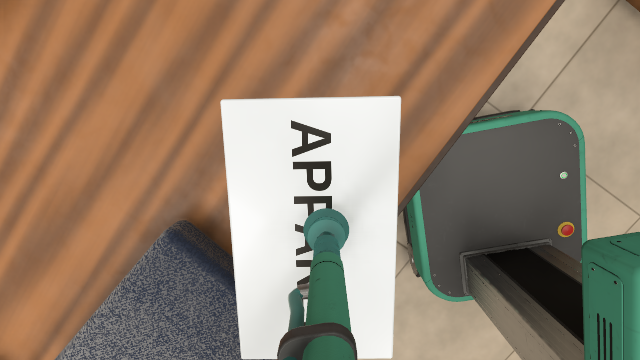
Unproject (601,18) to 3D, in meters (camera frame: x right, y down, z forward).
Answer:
(0.936, -0.537, 1.064)

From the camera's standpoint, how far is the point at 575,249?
95.5cm

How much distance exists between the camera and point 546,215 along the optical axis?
936 millimetres

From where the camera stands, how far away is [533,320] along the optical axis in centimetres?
65.6

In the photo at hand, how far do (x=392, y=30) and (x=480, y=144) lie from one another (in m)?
0.67

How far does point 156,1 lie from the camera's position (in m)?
0.34

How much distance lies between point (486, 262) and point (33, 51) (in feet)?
3.38

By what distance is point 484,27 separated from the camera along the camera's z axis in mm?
342

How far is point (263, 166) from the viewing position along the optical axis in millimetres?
220

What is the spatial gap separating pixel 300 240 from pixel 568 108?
50.93 inches

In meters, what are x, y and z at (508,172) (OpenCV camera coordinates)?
(0.538, -0.021, 0.913)

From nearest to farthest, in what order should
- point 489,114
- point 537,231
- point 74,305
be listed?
point 74,305
point 537,231
point 489,114

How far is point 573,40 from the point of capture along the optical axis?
107.9 centimetres

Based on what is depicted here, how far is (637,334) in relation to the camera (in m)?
0.31

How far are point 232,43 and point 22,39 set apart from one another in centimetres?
23.5

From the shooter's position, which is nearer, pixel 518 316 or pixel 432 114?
pixel 432 114

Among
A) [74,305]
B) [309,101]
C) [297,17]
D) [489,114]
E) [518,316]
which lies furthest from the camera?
[489,114]

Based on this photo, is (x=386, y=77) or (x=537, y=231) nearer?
(x=386, y=77)

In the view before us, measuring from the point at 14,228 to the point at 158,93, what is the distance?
0.849 feet

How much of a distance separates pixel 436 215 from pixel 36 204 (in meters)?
0.89

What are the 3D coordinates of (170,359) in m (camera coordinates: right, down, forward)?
(-0.176, 0.212, 0.377)

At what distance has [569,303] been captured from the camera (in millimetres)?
684

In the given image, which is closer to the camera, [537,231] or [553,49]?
[537,231]
